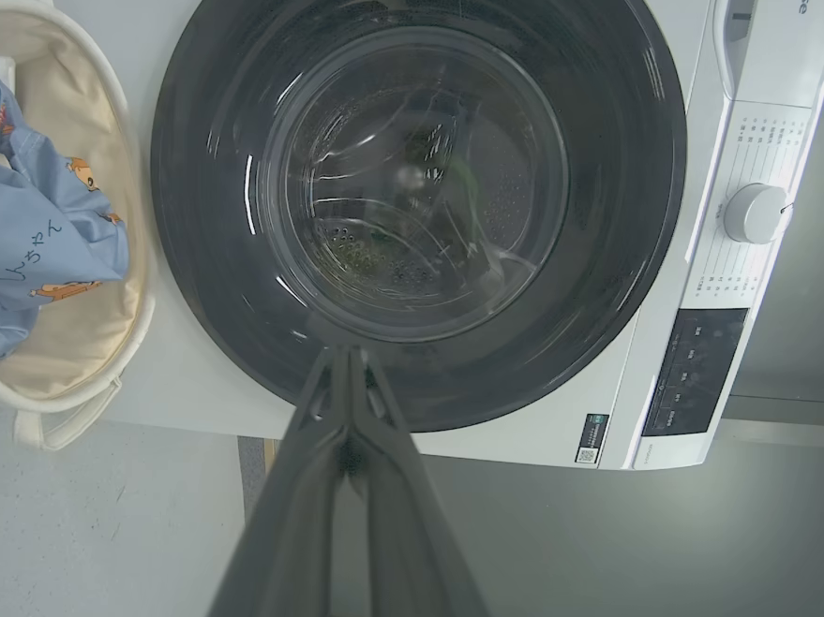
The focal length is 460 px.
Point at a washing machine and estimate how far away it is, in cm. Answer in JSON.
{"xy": [477, 167], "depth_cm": 44.9}
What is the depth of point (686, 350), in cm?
45.2
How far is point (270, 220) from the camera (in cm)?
49.1
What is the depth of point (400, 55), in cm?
42.8
